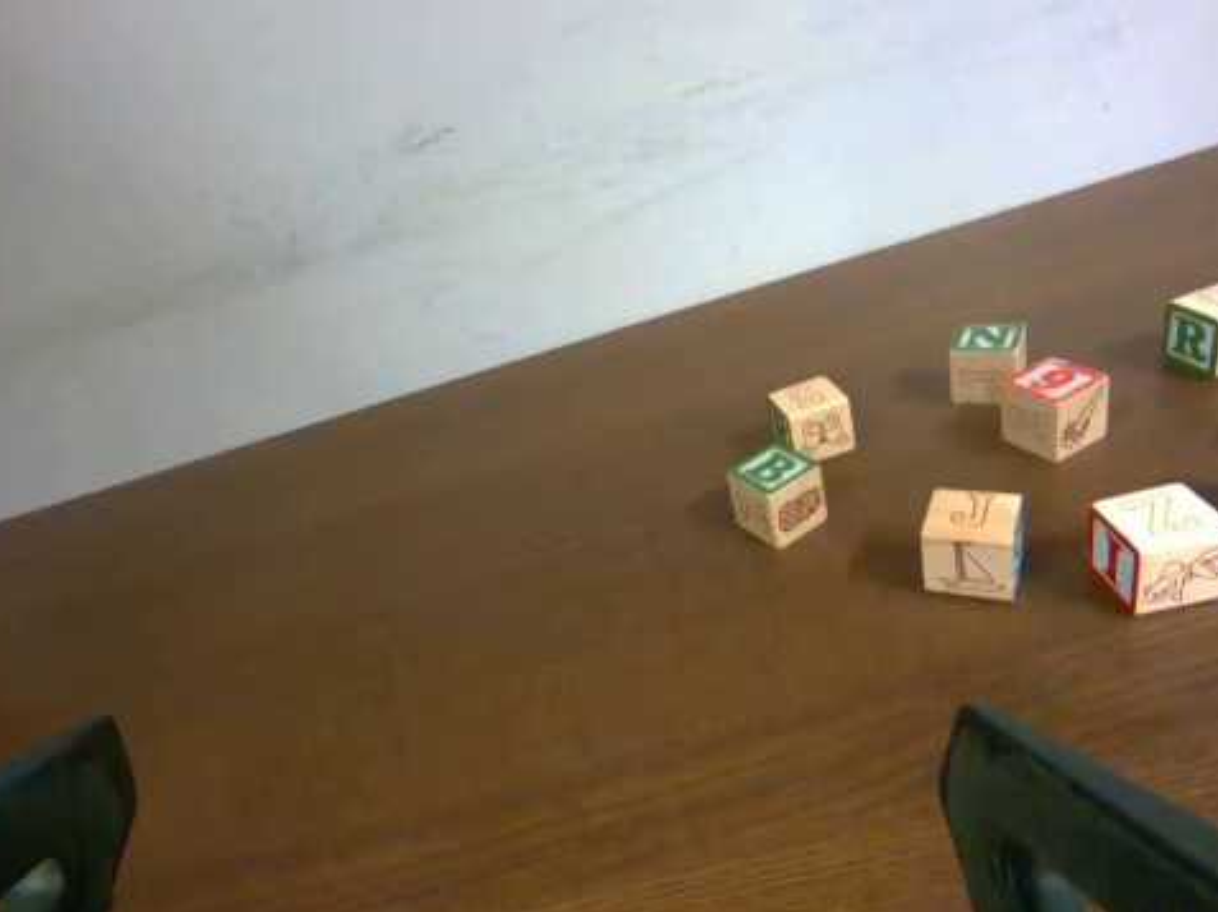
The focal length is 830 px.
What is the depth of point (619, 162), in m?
0.56
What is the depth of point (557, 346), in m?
0.63
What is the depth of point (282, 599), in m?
0.45
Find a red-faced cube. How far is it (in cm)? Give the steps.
Location: (1055, 394)
Endpoints: (1054, 358), (1054, 458)
Apparent size = 458 - 358 = 100 px
Actual size ≈ 4.5 cm
Depth = focal length × actual size / apparent size = 830 × 4.5 / 100 = 37.4 cm
